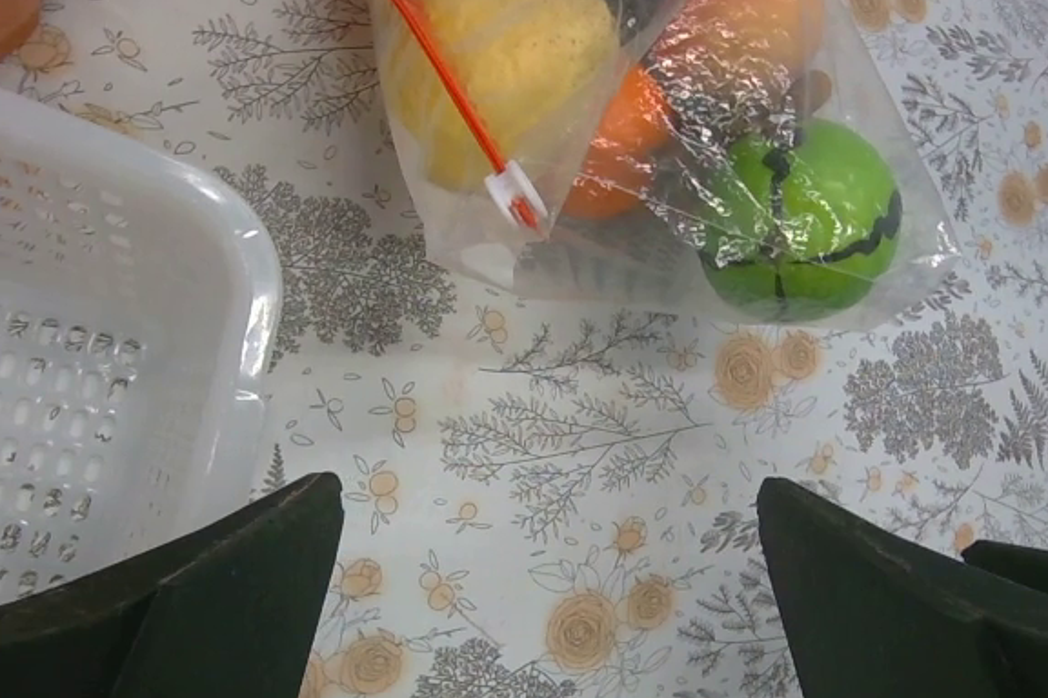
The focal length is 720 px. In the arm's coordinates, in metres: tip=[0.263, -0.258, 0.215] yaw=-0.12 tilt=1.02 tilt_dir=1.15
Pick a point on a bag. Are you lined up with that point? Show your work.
Bag: pixel (675, 139)
Going straight down, the gripper lands at: (364, 475)
Offset right in the image ≈ 0.079 m
Offset up in the image ≈ 0.120 m
Image right, in the arm's axes = (cos(yaw), sin(yaw)) = (cos(-0.12), sin(-0.12)) = (0.993, -0.120)
Image up, in the arm's axes = (-sin(yaw), cos(yaw)) = (0.120, 0.993)
Move = offset right × image right + offset up × image up = 0.079 × (0.993, -0.120) + 0.120 × (0.120, 0.993) = (0.093, 0.110) m
Goal = tip + move = (0.263, -0.258) + (0.093, 0.110) = (0.356, -0.148) m
Distance to move = √(0.093² + 0.110²) = 0.144 m
Lined up (within 0.02 m)? 0.144 ≥ 0.02, so no
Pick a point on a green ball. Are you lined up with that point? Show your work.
Green ball: pixel (801, 220)
Going straight down, the gripper lands at: (364, 475)
Offset right in the image ≈ 0.127 m
Offset up in the image ≈ 0.095 m
Image right, in the arm's axes = (cos(yaw), sin(yaw)) = (cos(-0.12), sin(-0.12)) = (0.993, -0.120)
Image up, in the arm's axes = (-sin(yaw), cos(yaw)) = (0.120, 0.993)
Move = offset right × image right + offset up × image up = 0.127 × (0.993, -0.120) + 0.095 × (0.120, 0.993) = (0.138, 0.079) m
Goal = tip + move = (0.263, -0.258) + (0.138, 0.079) = (0.401, -0.179) m
Distance to move = √(0.138² + 0.079²) = 0.159 m
Lined up (within 0.02 m)? 0.159 ≥ 0.02, so no
